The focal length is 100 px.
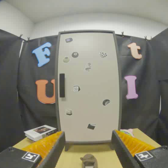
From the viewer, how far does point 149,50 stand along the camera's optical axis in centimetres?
89.8

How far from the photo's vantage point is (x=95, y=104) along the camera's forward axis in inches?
18.02

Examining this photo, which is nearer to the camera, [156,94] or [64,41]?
[64,41]

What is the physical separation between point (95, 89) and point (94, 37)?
0.335m

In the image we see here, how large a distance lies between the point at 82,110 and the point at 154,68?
0.976m

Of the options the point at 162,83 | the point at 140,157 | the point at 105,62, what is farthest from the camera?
the point at 162,83

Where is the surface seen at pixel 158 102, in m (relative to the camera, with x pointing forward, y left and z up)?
(0.858, -0.864, -0.216)

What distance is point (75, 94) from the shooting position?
1.532 feet

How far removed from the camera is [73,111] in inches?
18.08

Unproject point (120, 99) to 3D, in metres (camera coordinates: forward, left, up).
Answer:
(0.455, -0.179, -0.084)

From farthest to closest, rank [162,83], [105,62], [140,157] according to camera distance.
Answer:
[162,83] > [105,62] > [140,157]

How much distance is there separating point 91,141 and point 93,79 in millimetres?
372

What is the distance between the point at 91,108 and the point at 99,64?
0.829ft

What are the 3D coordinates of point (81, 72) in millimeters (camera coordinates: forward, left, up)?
(475, 13, 64)

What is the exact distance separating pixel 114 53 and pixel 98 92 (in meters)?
0.249

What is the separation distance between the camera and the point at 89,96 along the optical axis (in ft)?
1.519

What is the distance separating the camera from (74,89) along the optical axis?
0.470 meters

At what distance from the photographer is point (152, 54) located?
2.821 ft

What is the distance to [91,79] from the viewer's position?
47.0cm

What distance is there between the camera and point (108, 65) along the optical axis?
47.2cm

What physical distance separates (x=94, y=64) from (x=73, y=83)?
147 millimetres

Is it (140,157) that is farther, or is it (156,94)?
(156,94)
